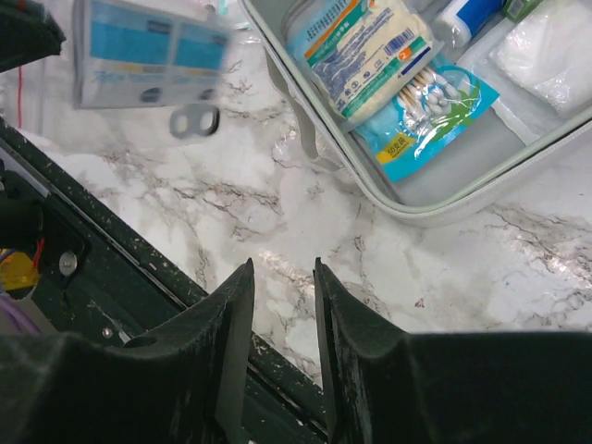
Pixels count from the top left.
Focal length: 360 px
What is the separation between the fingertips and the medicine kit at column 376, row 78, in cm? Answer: 19.4 centimetres.
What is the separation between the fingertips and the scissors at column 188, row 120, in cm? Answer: 29.8 centimetres.
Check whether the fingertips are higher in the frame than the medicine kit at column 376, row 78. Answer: No.
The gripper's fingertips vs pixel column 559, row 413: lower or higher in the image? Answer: Higher.
